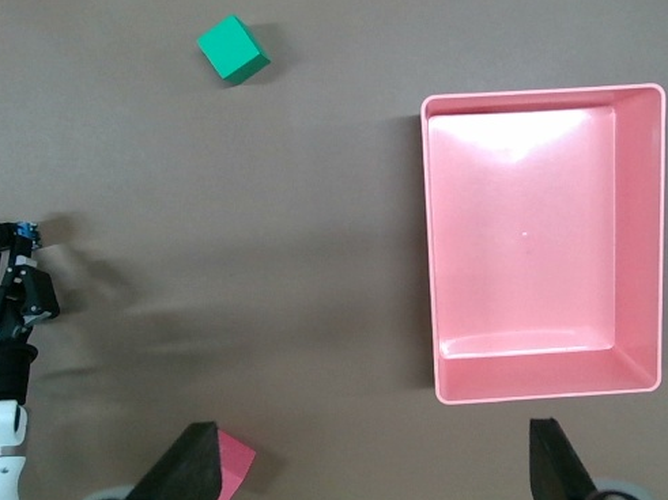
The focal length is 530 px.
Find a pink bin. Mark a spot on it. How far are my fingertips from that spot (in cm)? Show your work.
Where the fingertips would meet: pixel (375, 427), depth ≈ 16.4 cm
Pink bin: pixel (544, 180), depth ≈ 61.9 cm
Ahead = object depth - fingertip depth = 61.9 - 16.4 = 45.5 cm
Right of the fingertips ≈ 16.9 cm
Down from the fingertips ≈ -12.5 cm
Distance = sqrt(ahead^2 + right^2 + down^2) = sqrt(45.5^2 + 16.9^2 + (-12.5)^2) = 50.1 cm
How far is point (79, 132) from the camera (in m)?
0.606
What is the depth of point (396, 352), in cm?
65.3
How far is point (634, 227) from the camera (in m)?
0.584
